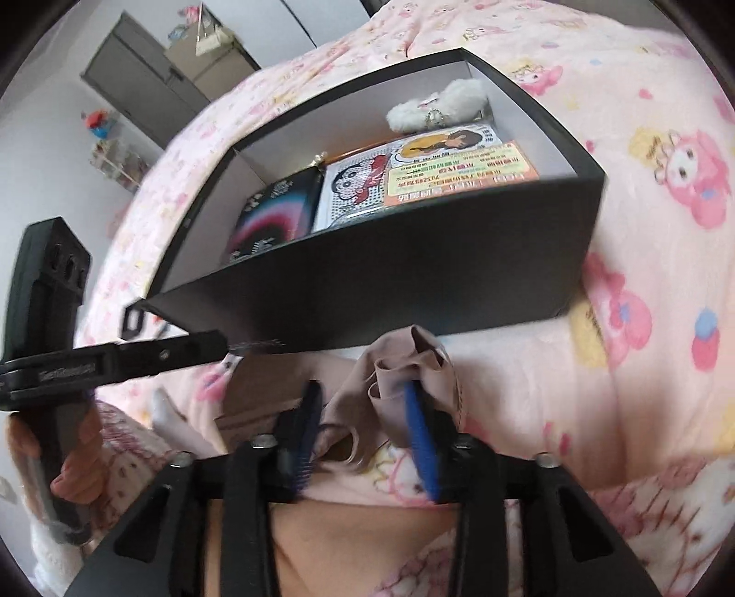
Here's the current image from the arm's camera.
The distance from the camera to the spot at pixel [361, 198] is 19.9 centimetres.
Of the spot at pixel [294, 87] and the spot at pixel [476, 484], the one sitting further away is the spot at pixel [294, 87].
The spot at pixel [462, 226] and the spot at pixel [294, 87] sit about 74.5 centimetres from each other.
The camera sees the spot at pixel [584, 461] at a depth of 10.5 centimetres.
